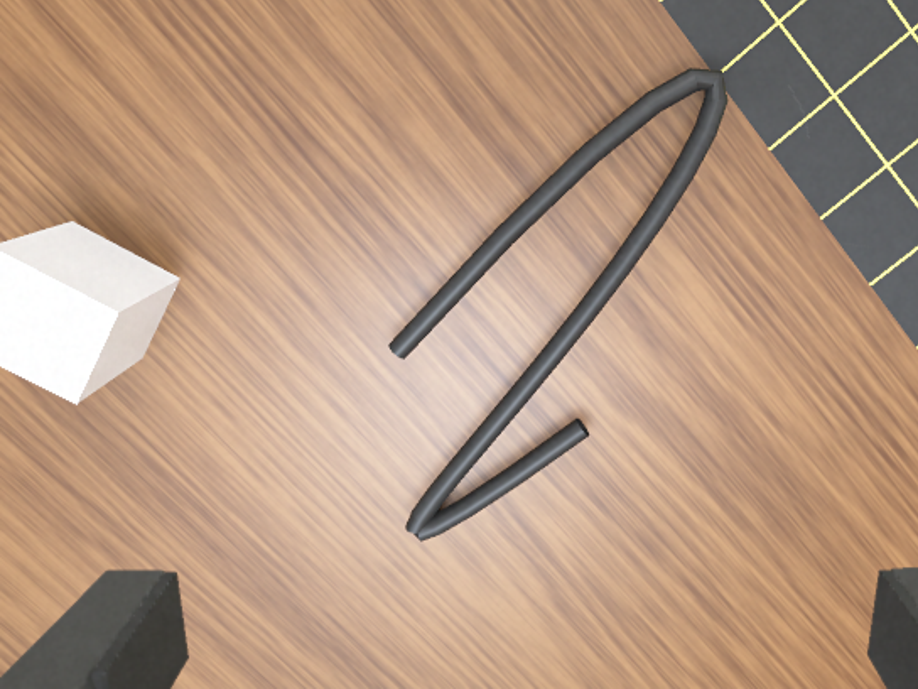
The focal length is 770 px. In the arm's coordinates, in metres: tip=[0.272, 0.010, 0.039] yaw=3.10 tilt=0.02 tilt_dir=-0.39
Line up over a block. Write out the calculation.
Block: pixel (76, 308)
Where the gripper would land: (537, 328)
Offset right in the picture ~ -0.114 m
Offset up in the picture ~ 0.015 m
Picture right, in the arm's axes = (cos(yaw), sin(yaw)) = (cos(3.10), sin(3.10)) = (-0.999, 0.042)
Picture up, in the arm's axes = (-sin(yaw), cos(yaw)) = (-0.042, -0.999)
Move = offset right * picture right + offset up * picture up = -0.114 * (-0.999, 0.042) + 0.015 * (-0.042, -0.999) = (0.113, -0.020) m
Target = tip + move = (0.272, 0.010) + (0.113, -0.020) = (0.385, -0.010) m
Length of the move = sqrt(0.113**2 + (-0.020)**2) = 0.115 m
Lined up before the move (within 0.02 m)? 0.115 >= 0.02, so no
